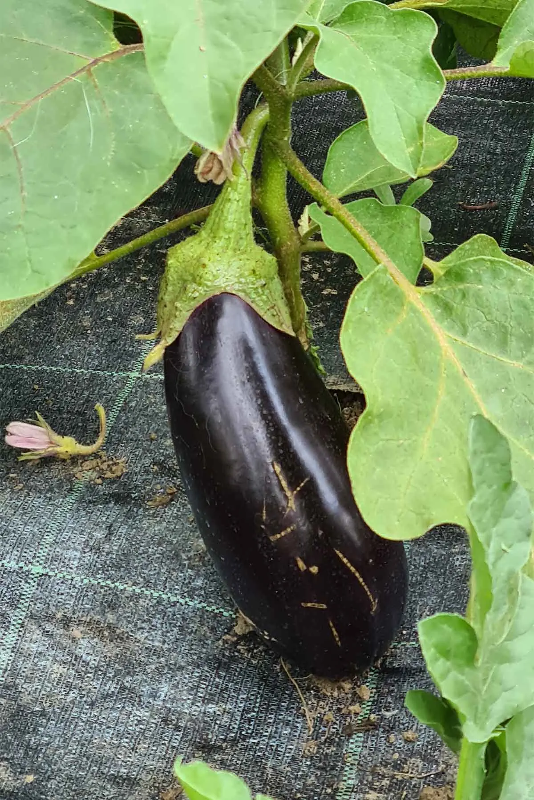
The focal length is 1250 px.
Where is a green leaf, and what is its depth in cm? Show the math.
Pixel: (372, 166)
Edge pixels: (324, 169), (457, 145)
Apparent span = √((457 - 324)² + (169 - 145)²) = 135 px
True span ≈ 6.3 cm
Depth = focal length × true span / apparent span = 1250 × 6.3 / 135 = 58.3 cm
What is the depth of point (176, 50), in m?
0.414
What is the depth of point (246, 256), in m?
0.541
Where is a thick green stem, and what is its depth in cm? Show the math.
Pixel: (278, 200)
Edge pixels: (264, 68), (305, 344)
Apparent span = √((305 - 264)² + (344 - 68)²) = 279 px
True span ≈ 13.0 cm
Depth = focal length × true span / apparent span = 1250 × 13.0 / 279 = 58.2 cm
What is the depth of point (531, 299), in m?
0.515
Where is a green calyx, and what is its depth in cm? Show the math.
Pixel: (223, 258)
Edge pixels: (146, 368), (266, 109)
Apparent span = √((266 - 146)² + (368 - 109)²) = 285 px
True span ≈ 12.4 cm
Depth = focal length × true span / apparent span = 1250 × 12.4 / 285 = 54.4 cm
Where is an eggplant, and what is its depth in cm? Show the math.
Pixel: (278, 490)
Edge pixels: (202, 305), (352, 673)
Apparent span = √((352 - 202)² + (673 - 305)²) = 397 px
True span ≈ 17.4 cm
Depth = focal length × true span / apparent span = 1250 × 17.4 / 397 = 54.8 cm
